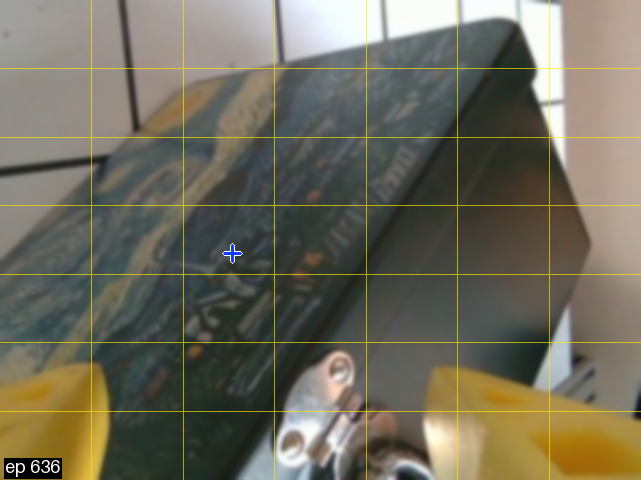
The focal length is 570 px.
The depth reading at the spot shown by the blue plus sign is 0.141 metres.
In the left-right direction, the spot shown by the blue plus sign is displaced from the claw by 0.008 metres to the left.
